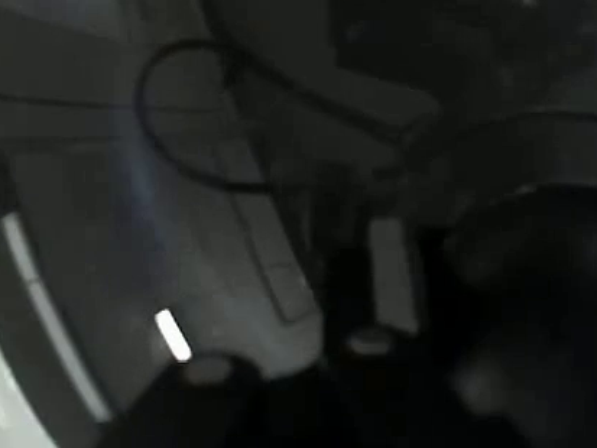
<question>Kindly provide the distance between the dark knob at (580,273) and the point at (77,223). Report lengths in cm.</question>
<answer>12.0 cm.</answer>
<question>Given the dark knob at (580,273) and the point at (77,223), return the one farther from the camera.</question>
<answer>The point at (77,223).</answer>
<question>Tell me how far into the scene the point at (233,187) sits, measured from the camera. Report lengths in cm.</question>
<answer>23.4 cm.</answer>
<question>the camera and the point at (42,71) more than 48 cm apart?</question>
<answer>No.</answer>
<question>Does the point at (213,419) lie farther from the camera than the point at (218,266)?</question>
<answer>No.</answer>
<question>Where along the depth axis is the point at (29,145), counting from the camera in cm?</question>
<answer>22.9 cm.</answer>
